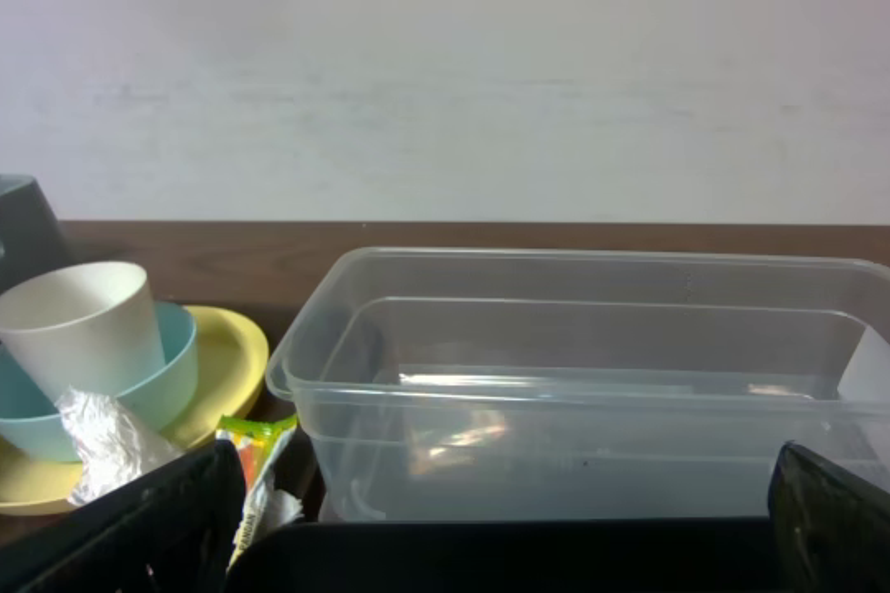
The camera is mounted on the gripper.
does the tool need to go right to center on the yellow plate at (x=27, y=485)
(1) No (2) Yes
1
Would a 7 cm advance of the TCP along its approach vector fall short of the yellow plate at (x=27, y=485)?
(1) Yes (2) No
1
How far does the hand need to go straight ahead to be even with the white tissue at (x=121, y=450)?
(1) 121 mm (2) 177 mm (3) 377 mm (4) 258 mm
1
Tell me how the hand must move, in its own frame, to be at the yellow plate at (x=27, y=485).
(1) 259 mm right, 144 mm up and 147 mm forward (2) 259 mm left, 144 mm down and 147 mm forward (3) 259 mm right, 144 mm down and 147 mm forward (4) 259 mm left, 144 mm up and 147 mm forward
2
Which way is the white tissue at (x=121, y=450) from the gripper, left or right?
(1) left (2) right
1
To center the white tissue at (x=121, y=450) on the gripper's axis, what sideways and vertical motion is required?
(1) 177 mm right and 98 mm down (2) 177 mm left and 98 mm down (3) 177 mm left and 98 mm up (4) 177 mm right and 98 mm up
2
